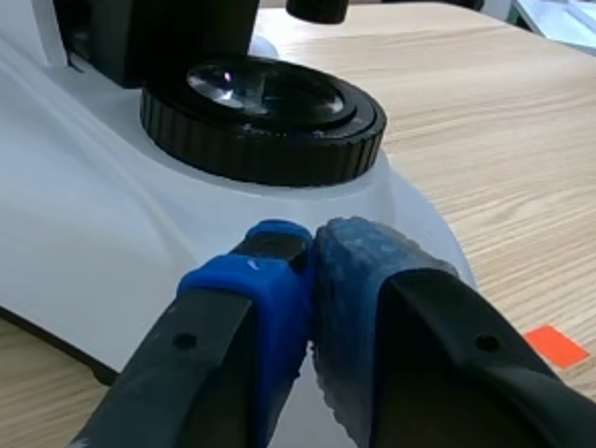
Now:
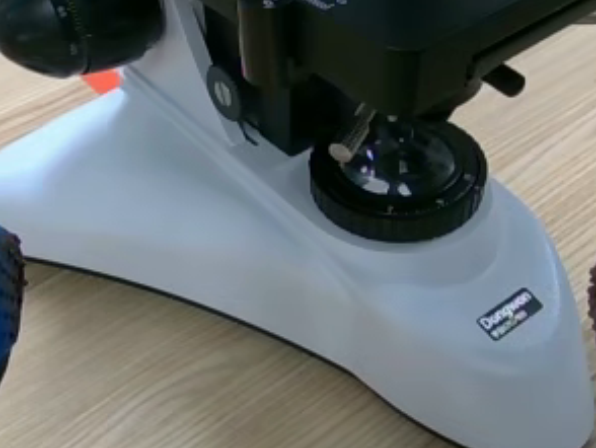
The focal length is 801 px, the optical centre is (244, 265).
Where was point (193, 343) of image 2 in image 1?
out of view
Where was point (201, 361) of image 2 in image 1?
out of view
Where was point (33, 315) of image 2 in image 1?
out of view
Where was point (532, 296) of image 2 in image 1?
hidden
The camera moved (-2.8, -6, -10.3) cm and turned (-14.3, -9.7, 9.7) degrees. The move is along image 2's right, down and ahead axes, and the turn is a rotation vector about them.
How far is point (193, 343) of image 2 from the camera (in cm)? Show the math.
Same point in image 1: out of view, so can't triangulate
Depth by eye ≈ 35.0 cm
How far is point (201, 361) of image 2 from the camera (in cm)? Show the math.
Same point in image 1: out of view, so can't triangulate
Depth by eye ≈ 34.3 cm
